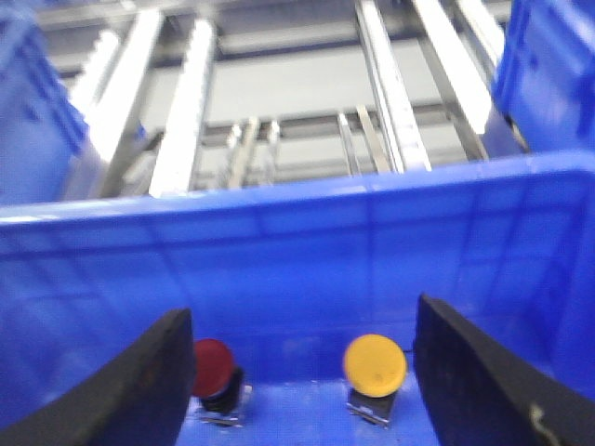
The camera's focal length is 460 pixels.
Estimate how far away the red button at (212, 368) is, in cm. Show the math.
Physical size ≈ 3.5 cm
Edge pixels: (212, 395), (214, 339)
Size in the image = √((214 - 212)² + (395 - 339)²) = 56 px
Depth = focal length · physical size / size in the image = 460 · 3.5 / 56 = 28.8 cm
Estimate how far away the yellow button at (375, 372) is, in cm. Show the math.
Physical size ≈ 3.7 cm
Edge pixels: (375, 334), (375, 397)
Size in the image = 397 - 334 = 63 px
Depth = focal length · physical size / size in the image = 460 · 3.7 / 63 = 27.0 cm
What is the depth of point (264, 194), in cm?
28.2
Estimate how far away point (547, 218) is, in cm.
29.8
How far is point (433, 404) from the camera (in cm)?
10.7
